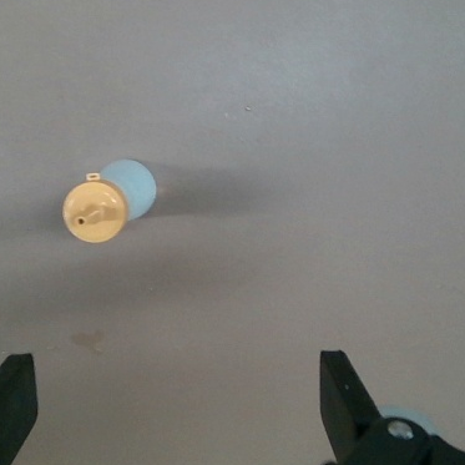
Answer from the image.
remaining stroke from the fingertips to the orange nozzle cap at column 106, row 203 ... 0.25 metres
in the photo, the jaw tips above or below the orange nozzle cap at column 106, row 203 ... below
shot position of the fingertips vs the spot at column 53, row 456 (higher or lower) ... higher
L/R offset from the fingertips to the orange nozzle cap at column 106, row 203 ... left 0.08 metres
